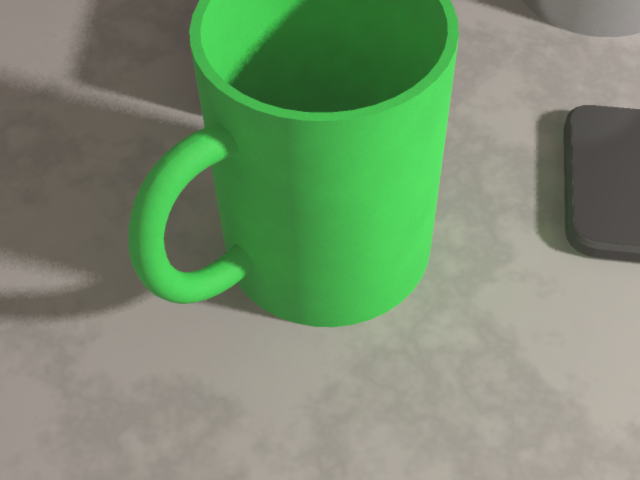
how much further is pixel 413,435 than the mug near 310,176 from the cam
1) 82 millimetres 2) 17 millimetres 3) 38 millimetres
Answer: 3
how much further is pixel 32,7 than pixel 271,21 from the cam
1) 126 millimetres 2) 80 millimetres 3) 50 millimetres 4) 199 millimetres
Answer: 1
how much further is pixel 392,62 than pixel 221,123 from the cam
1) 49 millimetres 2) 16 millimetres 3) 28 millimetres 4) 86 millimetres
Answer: 1
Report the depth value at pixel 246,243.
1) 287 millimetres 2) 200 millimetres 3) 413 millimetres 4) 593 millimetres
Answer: 1
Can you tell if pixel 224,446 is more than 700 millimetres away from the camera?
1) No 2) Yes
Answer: 1
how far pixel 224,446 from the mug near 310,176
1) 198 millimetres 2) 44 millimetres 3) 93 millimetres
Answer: 3
